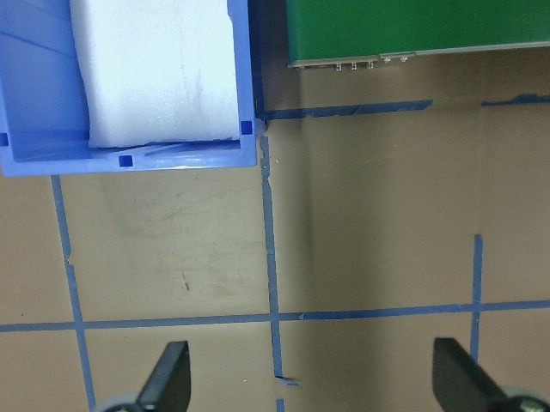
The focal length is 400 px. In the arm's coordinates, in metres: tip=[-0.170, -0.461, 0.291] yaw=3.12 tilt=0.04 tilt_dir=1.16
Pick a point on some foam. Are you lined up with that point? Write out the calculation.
Foam: pixel (157, 59)
Going straight down, the gripper lands at: (294, 217)
Offset right in the image: about -0.134 m
Offset up in the image: about 0.171 m
Image right, in the arm's axes = (cos(yaw), sin(yaw)) = (cos(3.12), sin(3.12)) = (-1.000, 0.022)
Image up, in the arm's axes = (-sin(yaw), cos(yaw)) = (-0.022, -1.000)
Move = offset right * image right + offset up * image up = -0.134 * (-1.000, 0.022) + 0.171 * (-0.022, -1.000) = (0.130, -0.174) m
New position = tip + move = (-0.170, -0.461) + (0.130, -0.174) = (-0.040, -0.635) m
Length of the move = sqrt(0.130^2 + (-0.174)^2) = 0.217 m
Lined up (within 0.02 m)? 0.217 >= 0.02, so no
